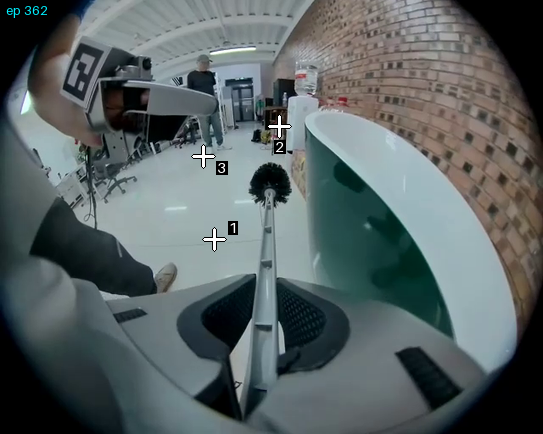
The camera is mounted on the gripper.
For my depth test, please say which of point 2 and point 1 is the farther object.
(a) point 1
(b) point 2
b
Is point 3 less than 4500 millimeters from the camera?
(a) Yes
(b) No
a
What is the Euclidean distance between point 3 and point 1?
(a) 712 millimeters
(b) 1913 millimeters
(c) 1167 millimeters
b
